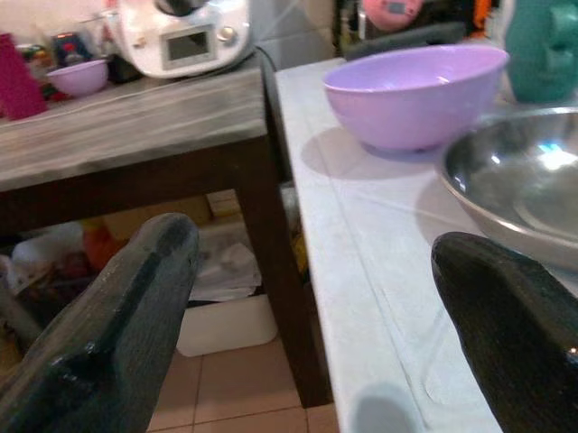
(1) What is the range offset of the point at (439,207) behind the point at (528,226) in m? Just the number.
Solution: 0.031
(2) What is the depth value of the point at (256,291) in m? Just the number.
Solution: 0.870
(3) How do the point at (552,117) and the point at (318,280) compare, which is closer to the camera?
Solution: point at (318,280)
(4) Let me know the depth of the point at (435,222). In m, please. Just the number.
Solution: 0.215
